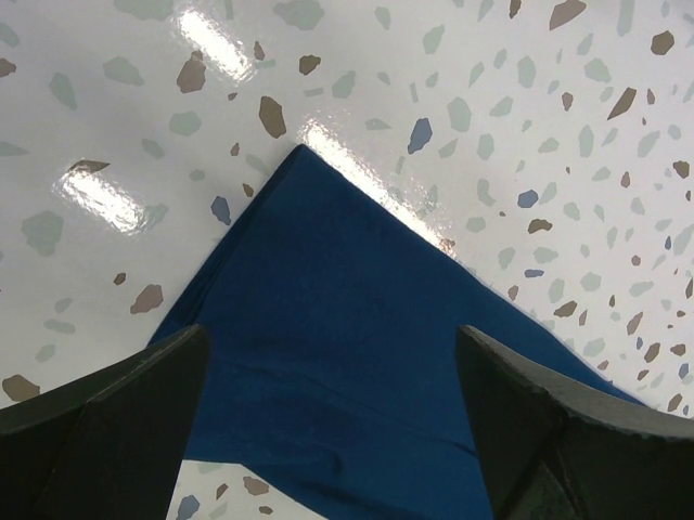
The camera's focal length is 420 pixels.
Please give distance of pixel (210, 96) from pixel (470, 407). Give it in inches. -> 7.2 inches
Which one is deeper in the image, pixel (556, 196) or pixel (470, 407)? -> pixel (556, 196)
How far is pixel (21, 221) from me, looking through this camera? Give it in inches. -> 7.9 inches
Estimate the real-world distance between pixel (556, 196) and pixel (377, 346). Give it in inches. -> 6.1 inches
At what distance from the camera does pixel (116, 425) appear? Give it in inches. -> 3.5 inches
Check whether pixel (377, 346) lies at a greater depth than pixel (210, 96). Write 1 for yes and 0 for no. -> 1
For this image, determine the depth of pixel (388, 187). Give it in inches. -> 9.7 inches
